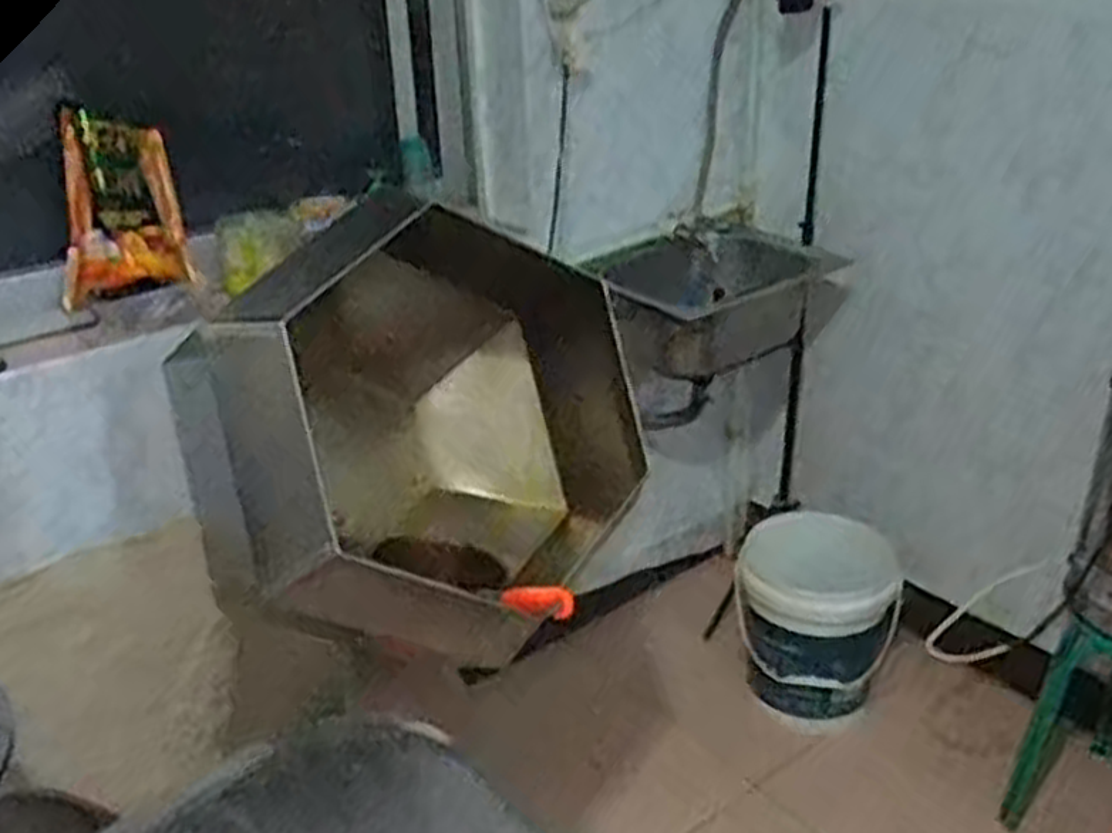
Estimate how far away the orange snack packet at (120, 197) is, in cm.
162.4
